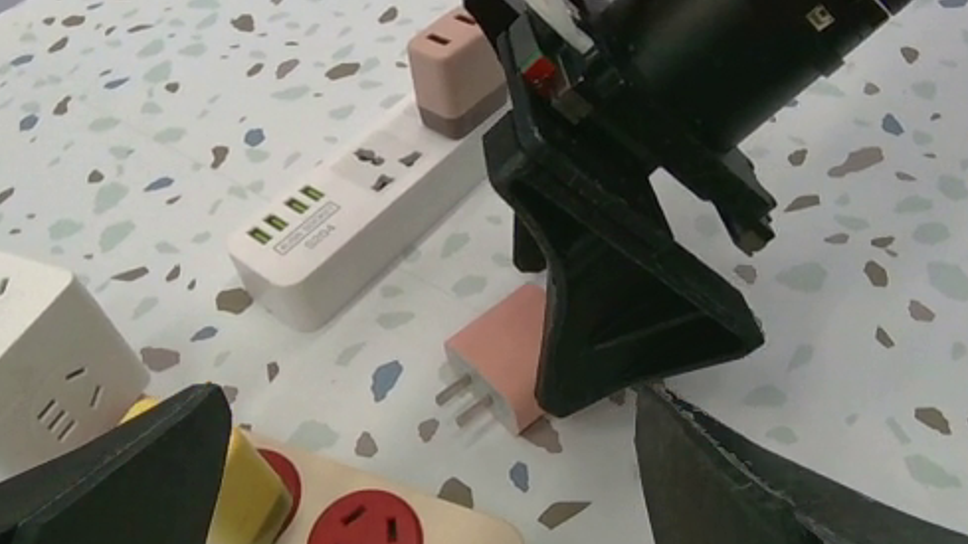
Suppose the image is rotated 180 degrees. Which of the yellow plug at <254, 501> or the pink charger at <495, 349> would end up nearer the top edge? the yellow plug
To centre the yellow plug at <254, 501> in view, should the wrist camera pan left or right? left
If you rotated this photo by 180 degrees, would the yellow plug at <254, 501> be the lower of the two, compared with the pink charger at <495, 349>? no
